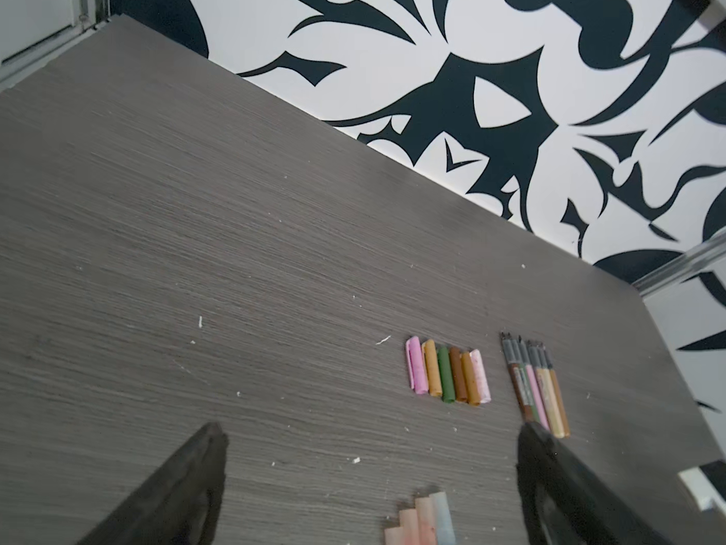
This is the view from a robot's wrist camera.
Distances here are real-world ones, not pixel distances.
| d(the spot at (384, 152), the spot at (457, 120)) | 5.5 in |
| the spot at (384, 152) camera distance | 25.1 in |
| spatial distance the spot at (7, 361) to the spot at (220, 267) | 6.2 in |
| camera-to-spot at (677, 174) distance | 25.1 in |
